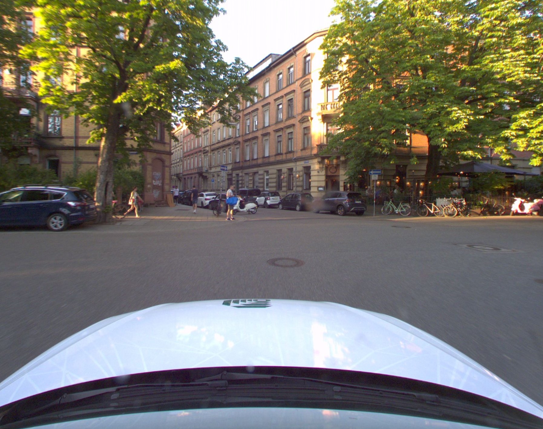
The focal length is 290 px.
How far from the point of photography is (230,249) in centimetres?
739

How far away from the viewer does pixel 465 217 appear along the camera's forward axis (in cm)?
1898

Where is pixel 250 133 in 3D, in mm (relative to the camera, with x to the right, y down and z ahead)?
(-2879, -10235, 36903)

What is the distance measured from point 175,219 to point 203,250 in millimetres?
8353

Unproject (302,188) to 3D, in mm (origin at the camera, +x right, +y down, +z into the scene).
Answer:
(2748, -2505, 28341)

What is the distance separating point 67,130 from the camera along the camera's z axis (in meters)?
20.5

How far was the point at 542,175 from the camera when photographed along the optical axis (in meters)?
24.1

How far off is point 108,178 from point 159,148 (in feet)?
37.6

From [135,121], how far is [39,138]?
1416 centimetres

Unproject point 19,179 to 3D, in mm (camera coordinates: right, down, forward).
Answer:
(-13526, -1824, 14261)

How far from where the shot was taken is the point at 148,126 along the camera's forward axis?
12.4m

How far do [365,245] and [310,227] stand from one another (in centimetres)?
397

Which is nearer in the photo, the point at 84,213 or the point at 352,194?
the point at 84,213

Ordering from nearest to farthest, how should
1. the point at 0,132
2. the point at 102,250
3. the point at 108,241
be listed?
the point at 102,250 < the point at 108,241 < the point at 0,132

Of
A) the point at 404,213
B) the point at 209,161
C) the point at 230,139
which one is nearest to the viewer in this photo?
the point at 404,213

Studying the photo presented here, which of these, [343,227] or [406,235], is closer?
[406,235]

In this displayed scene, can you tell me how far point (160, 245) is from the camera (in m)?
7.76

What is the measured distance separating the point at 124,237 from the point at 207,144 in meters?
43.7

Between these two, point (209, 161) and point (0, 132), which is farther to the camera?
point (209, 161)

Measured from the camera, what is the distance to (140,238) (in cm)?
896

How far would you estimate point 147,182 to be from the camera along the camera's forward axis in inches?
876

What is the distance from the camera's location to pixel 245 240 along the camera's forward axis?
8.76 metres

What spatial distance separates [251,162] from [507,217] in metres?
25.3
